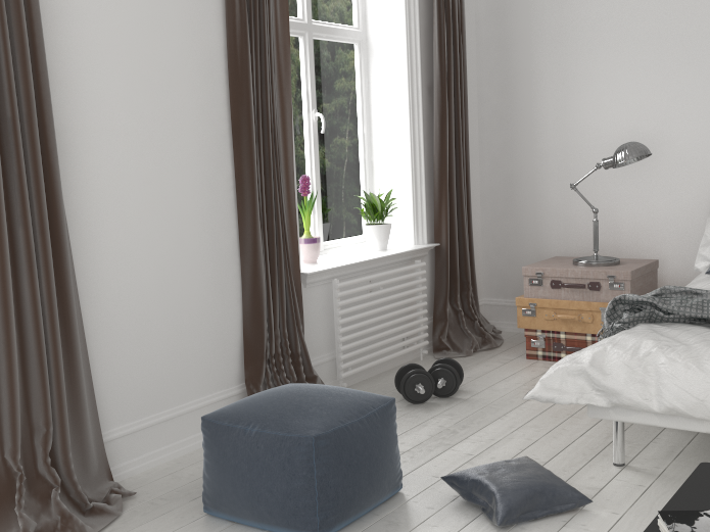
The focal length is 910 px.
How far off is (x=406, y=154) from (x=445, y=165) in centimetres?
26

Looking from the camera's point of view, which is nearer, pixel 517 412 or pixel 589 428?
pixel 589 428

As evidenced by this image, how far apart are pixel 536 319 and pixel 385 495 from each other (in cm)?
230

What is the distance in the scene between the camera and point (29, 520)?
3.03 meters

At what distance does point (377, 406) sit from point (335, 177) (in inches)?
94.8

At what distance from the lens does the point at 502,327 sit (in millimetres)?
6162

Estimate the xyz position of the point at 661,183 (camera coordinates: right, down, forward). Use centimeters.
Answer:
(186, -50, 544)

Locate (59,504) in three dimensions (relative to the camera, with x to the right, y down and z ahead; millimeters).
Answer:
(-1003, 813, 3114)

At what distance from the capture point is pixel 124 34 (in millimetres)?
3608

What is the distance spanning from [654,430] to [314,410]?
169cm

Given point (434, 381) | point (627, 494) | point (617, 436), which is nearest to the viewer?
point (627, 494)

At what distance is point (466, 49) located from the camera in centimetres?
592

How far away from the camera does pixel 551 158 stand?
5827mm

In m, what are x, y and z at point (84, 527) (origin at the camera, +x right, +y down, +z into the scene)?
(-0.92, 0.89, 3.11)

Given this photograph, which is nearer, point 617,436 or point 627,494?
point 627,494

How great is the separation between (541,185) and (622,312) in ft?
7.37

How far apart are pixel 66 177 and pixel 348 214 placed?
234 cm

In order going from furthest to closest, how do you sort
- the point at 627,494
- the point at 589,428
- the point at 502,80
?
the point at 502,80, the point at 589,428, the point at 627,494

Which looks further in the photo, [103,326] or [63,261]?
[103,326]

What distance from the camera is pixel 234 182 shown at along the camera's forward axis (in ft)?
13.6

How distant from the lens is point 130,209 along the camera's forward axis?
3665mm

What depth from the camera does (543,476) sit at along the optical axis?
10.3 feet

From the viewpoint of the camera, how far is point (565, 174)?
19.0 feet
